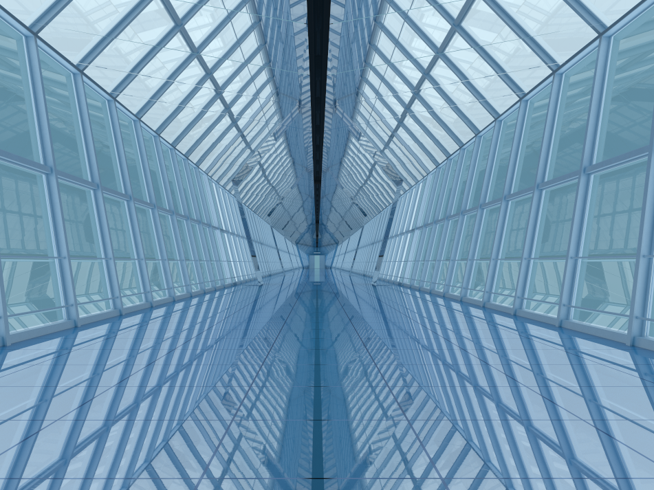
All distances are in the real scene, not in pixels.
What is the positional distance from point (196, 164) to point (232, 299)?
8.41m

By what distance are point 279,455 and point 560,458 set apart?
4.28 ft

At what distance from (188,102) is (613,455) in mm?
10424

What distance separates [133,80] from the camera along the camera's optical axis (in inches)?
430

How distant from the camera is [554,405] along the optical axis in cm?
419

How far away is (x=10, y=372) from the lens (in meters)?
5.28

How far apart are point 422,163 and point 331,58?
14015mm

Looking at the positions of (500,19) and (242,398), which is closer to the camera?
(242,398)

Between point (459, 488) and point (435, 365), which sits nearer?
point (459, 488)

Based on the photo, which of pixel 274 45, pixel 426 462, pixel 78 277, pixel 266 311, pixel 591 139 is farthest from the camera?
pixel 78 277

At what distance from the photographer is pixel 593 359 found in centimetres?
605

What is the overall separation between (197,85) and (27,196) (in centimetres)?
2511

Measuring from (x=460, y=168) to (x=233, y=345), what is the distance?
13.7 metres

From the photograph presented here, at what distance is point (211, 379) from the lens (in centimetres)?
501

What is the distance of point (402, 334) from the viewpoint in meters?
8.08

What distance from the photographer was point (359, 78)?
892cm

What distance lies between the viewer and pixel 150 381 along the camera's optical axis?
4.95 m

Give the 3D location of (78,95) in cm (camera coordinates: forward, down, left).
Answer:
(1101, -284, 487)

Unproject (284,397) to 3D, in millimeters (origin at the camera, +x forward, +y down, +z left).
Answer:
(4388, 973, 289)

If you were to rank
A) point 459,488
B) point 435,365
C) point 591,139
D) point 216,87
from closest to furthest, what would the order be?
point 459,488 < point 435,365 < point 591,139 < point 216,87

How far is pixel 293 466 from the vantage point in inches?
118

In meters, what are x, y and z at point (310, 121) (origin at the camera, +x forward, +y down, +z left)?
(11.50, -2.41, 0.33)

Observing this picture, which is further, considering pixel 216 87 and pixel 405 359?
pixel 216 87
